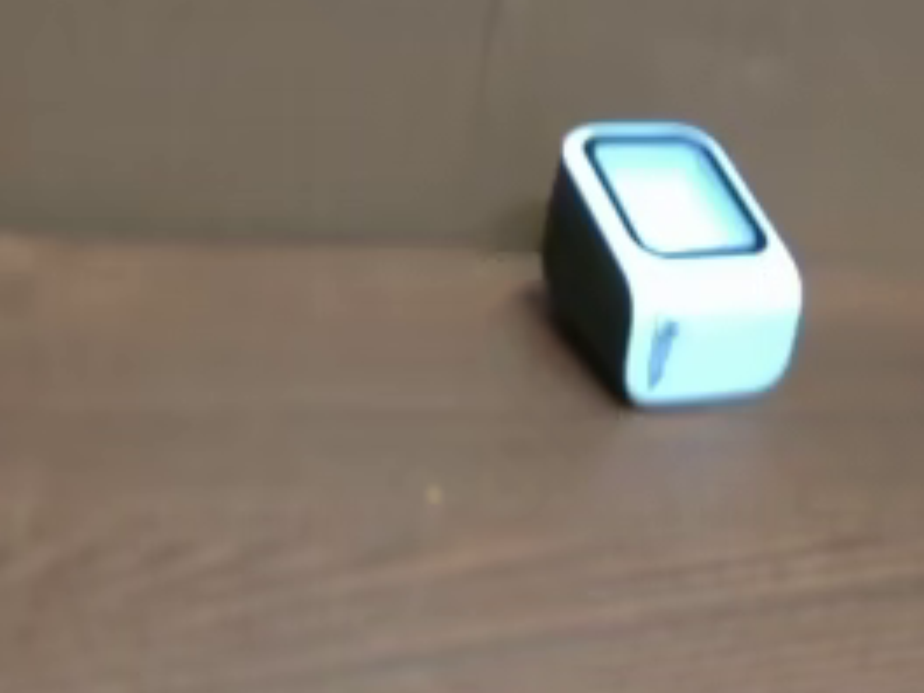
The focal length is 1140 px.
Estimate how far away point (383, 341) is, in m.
0.54
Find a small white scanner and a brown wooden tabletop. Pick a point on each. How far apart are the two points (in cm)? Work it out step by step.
Small white scanner: at (677, 264), depth: about 49.7 cm
Brown wooden tabletop: at (299, 603), depth: about 39.0 cm
Gap across the image: about 20.9 cm
Depth gap = 49.7 - 39.0 = 10.7 cm
Straight-line distance = sqrt(gap across the image^2 + depth gap^2) = sqrt(20.9^2 + 10.7^2) = 23.5 cm
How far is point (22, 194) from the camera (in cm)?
60.0
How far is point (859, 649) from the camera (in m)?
0.40
